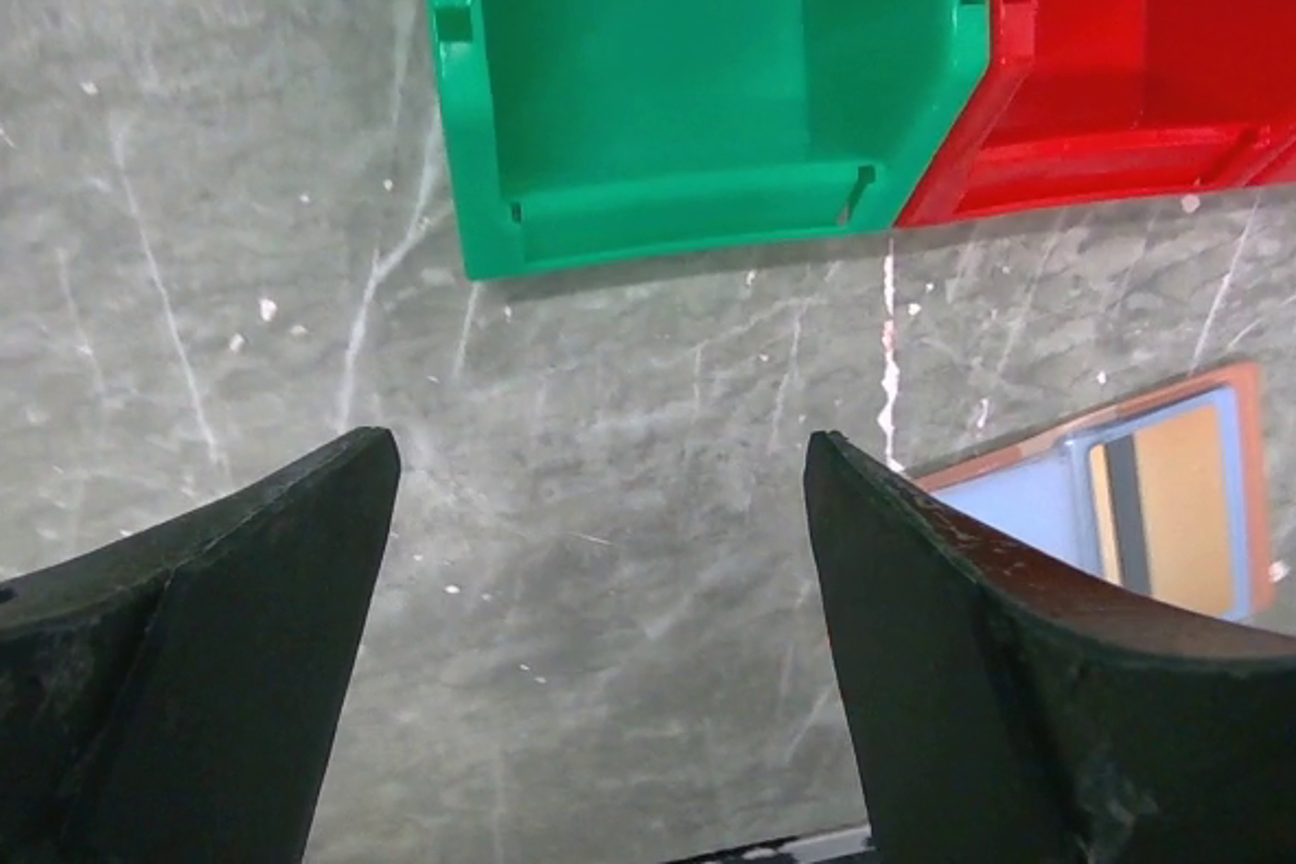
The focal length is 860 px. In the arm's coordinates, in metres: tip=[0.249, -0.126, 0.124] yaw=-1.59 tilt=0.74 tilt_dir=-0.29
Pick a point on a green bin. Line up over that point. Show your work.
Green bin: pixel (695, 55)
Going straight down, the gripper lands at: (551, 346)
Gap right in the image ≈ 0.042 m
Gap up in the image ≈ 0.086 m
Image right, in the arm's axes = (cos(yaw), sin(yaw)) = (cos(-1.59), sin(-1.59)) = (-0.019, -1.000)
Image up, in the arm's axes = (-sin(yaw), cos(yaw)) = (1.000, -0.019)
Move = gap right · image right + gap up · image up = 0.042 · (-0.019, -1.000) + 0.086 · (1.000, -0.019) = (0.085, -0.044) m
New position = tip + move = (0.249, -0.126) + (0.085, -0.044) = (0.334, -0.170) m
Distance to move = √(0.085² + (-0.044)²) = 0.096 m
Lined up to begin with (within 0.02 m)? 0.096 ≥ 0.02, so no
